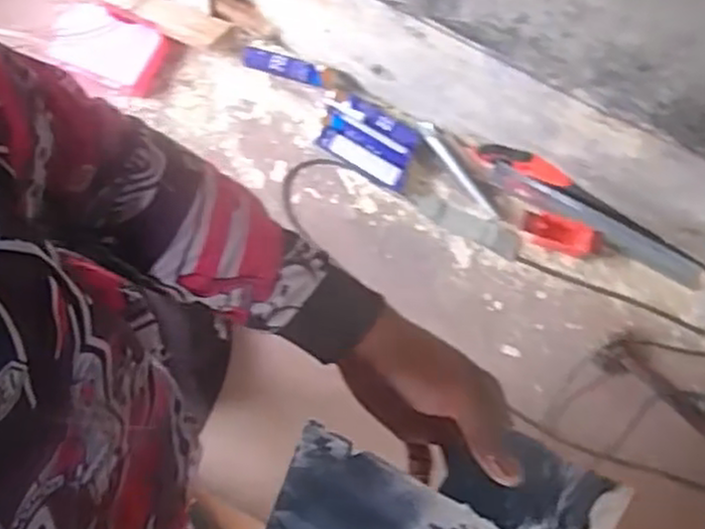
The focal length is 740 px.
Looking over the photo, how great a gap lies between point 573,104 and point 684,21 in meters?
0.30

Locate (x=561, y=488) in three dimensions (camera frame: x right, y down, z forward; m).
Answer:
(0.128, 0.139, 0.488)

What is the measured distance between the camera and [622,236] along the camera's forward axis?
159.8cm

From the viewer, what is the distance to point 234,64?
1635 millimetres

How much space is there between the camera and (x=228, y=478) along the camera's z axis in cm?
140.4

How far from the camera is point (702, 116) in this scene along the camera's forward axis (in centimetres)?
124.0

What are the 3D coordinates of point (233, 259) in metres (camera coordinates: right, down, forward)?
(-0.076, -0.003, 0.469)

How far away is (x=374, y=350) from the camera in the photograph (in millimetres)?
496

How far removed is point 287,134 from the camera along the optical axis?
161.5 cm

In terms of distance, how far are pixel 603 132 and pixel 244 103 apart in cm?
73.9

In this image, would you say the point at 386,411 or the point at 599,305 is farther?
the point at 599,305

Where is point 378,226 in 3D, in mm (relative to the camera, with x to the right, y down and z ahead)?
(52, -81, 1581)

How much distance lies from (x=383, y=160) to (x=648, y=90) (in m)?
0.54

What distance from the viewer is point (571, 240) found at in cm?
157.4

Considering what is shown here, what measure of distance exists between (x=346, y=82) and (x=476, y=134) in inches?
12.03

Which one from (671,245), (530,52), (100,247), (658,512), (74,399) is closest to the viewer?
(74,399)

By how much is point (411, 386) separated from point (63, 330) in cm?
24.5

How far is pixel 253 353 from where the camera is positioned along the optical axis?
158.8 centimetres

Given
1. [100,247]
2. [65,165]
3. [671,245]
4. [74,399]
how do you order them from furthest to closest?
1. [671,245]
2. [100,247]
3. [65,165]
4. [74,399]

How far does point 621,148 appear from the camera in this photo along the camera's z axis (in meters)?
1.41

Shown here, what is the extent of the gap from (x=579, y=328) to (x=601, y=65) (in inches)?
20.86

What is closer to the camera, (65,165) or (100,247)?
(65,165)

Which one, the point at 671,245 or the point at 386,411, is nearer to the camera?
the point at 386,411
